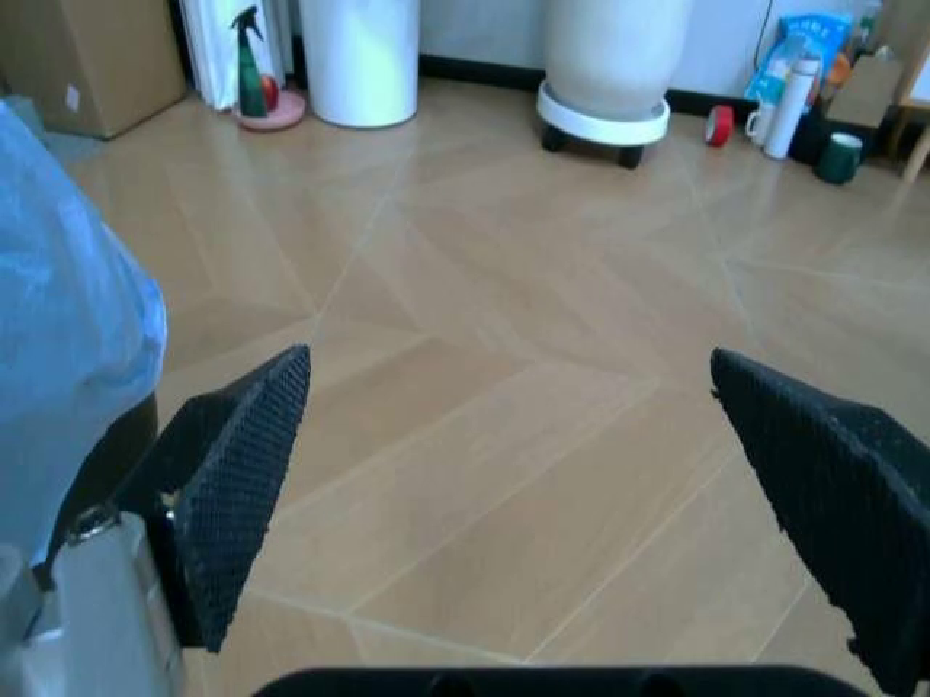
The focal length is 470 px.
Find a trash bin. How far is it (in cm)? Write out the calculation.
Pixel: (359, 42)
Edges: (307, 63), (417, 63)
Apparent span = 417 - 307 = 110 px
Physical span ≈ 33.0 cm
Depth = focal length × physical span / apparent span = 470 × 33.0 / 110 = 141.0 cm
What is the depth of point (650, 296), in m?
0.96
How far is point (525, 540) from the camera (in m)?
0.59
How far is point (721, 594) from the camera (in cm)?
56.6
